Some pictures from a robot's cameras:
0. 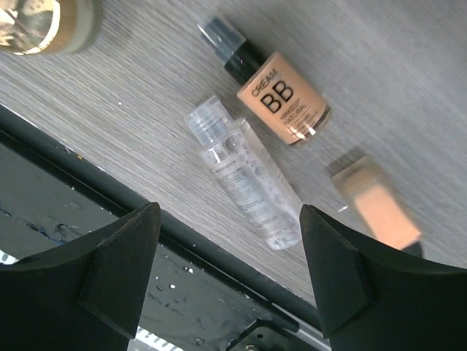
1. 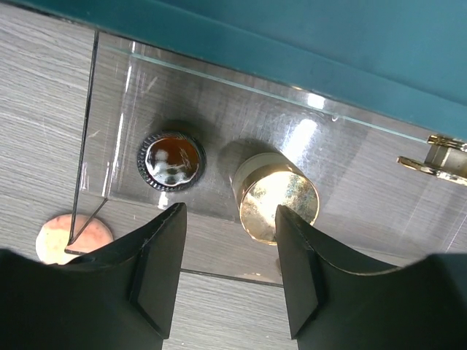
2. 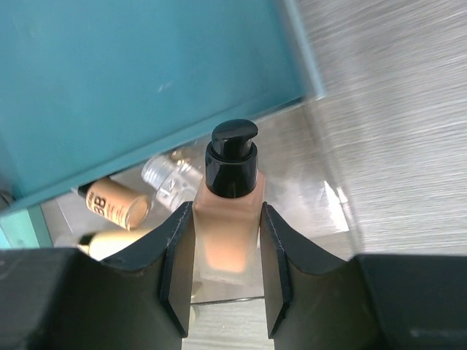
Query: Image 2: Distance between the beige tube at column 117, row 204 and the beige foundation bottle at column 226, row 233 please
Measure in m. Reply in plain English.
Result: About 0.165 m, straight-line.
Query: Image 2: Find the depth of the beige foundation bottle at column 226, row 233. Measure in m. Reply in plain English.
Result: Looks like 0.139 m.
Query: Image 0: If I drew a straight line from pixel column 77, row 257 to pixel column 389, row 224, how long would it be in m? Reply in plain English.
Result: About 0.200 m.
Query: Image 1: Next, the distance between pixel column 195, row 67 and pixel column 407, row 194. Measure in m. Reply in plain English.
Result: About 0.218 m apart.
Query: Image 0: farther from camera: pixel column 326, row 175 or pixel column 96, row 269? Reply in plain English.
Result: Pixel column 326, row 175 is further away.
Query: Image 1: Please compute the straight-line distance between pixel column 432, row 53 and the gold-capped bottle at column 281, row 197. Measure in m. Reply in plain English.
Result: Estimated: 0.112 m.
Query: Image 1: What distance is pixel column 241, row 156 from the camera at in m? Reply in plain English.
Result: 0.233 m or so.
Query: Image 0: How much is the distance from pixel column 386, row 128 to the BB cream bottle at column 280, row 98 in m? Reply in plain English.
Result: Straight line: 0.091 m.
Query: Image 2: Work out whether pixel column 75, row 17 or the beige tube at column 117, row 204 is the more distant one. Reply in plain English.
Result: It would be the beige tube at column 117, row 204.
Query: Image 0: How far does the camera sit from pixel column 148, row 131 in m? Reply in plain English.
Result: I'd estimate 0.217 m.
